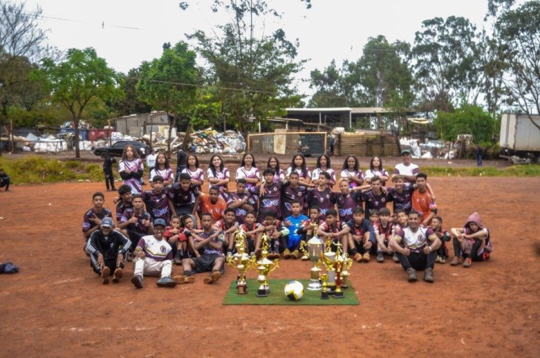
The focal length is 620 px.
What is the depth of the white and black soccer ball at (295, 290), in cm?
737.9
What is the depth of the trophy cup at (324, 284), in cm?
748.8
